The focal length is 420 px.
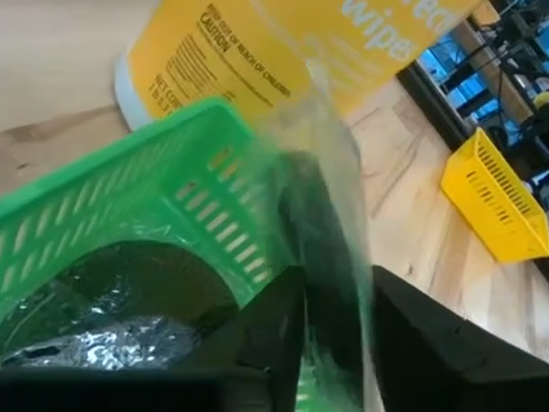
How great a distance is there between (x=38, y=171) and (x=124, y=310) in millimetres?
67

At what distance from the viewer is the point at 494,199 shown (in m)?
0.45

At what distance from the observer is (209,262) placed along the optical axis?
203 millimetres

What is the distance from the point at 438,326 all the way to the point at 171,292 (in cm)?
12.6

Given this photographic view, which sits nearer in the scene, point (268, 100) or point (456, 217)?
point (268, 100)

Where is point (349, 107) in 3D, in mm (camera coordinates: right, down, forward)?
(35, -45, 192)

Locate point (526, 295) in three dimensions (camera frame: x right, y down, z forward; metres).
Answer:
(0.315, 0.112, 0.501)

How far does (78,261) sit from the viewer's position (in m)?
0.16

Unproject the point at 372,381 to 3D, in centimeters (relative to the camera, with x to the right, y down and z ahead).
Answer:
(2.1, 3.8, 8.9)

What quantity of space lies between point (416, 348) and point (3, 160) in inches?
6.51

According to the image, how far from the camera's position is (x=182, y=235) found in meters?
0.20

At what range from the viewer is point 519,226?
1.483 ft

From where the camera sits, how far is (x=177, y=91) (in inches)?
7.51

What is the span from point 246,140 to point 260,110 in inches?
0.57

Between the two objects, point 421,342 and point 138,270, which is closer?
point 421,342

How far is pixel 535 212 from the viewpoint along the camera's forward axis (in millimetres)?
531

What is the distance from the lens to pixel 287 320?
0.07 m

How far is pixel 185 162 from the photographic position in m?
0.19

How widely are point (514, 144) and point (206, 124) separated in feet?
1.78

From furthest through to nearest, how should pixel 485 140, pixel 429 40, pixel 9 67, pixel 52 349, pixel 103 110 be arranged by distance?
pixel 485 140 → pixel 103 110 → pixel 9 67 → pixel 429 40 → pixel 52 349

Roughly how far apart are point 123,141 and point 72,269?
0.180ft

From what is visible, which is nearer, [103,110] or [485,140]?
[103,110]

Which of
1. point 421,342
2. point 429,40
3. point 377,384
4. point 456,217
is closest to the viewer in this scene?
point 421,342
